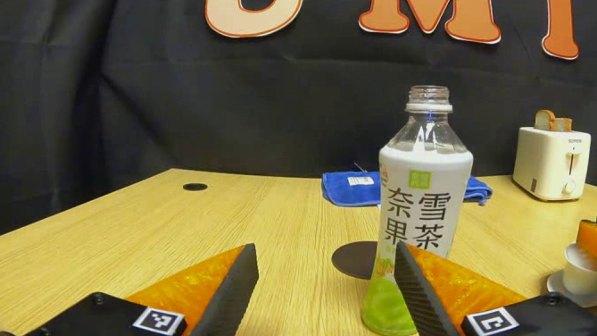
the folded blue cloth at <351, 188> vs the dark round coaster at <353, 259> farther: the folded blue cloth
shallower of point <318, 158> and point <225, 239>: point <225, 239>
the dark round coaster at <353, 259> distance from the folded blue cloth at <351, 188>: 9.9 inches
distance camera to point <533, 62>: 19.4 inches
